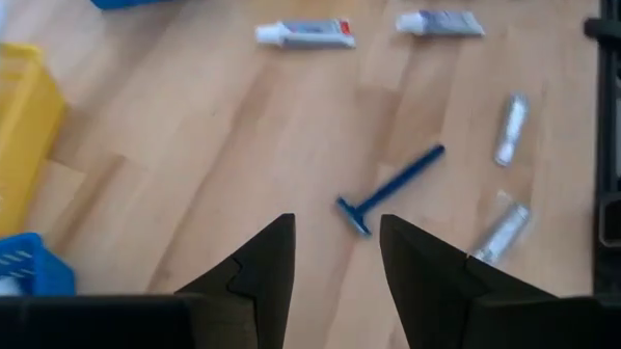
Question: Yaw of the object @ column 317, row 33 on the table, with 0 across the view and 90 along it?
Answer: 7°

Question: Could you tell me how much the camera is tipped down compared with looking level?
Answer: 68°

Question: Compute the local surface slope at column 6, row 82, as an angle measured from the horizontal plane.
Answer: 51°

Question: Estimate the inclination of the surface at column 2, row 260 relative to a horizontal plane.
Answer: 75°

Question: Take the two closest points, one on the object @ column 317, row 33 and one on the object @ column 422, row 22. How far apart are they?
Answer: 5 cm

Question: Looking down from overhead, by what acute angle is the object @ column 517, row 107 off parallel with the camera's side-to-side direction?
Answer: 65°

